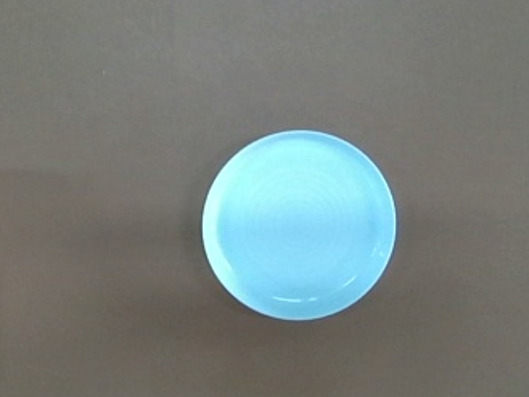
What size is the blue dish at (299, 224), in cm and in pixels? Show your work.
Actual size ≈ 18.4 cm
Edges: (201, 225), (396, 225)
Size in the image = 396 - 201 = 195 px
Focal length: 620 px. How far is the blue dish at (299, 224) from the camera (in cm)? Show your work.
Depth = focal length × actual size / size in the image = 620 × 18.4 / 195 = 58.5 cm
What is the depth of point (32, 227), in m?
0.61
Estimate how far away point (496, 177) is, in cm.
60.1
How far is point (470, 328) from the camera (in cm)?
62.6
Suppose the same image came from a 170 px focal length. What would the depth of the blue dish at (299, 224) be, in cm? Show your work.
Depth = focal length × actual size / size in the image = 170 × 18.4 / 195 = 16.0 cm
